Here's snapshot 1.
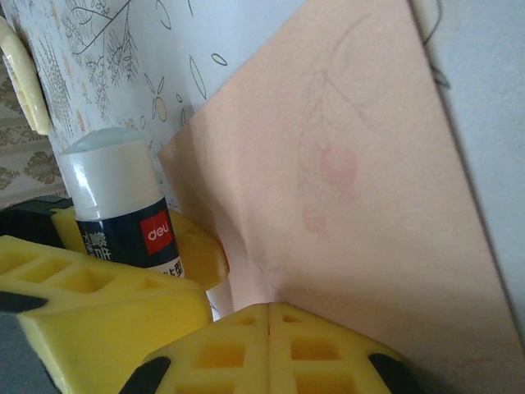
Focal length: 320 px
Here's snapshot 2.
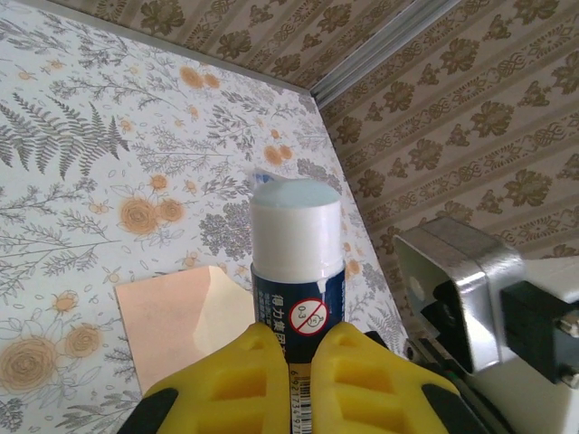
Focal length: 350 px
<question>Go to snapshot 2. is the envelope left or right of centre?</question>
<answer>left</answer>
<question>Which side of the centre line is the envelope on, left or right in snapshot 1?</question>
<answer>right</answer>
